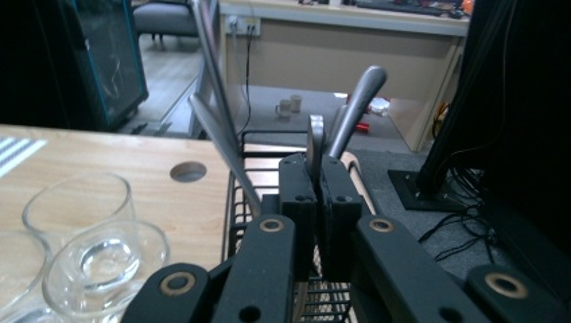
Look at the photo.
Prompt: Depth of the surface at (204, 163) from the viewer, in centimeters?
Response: Roughly 42.8cm.

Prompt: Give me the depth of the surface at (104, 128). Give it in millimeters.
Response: 1544mm or so.

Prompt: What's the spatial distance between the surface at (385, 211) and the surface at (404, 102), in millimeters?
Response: Roughly 948mm in a straight line.

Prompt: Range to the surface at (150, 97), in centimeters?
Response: Close to 215.9cm.

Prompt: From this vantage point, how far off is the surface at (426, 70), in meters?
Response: Looks like 1.539m.

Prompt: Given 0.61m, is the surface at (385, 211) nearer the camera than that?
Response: no

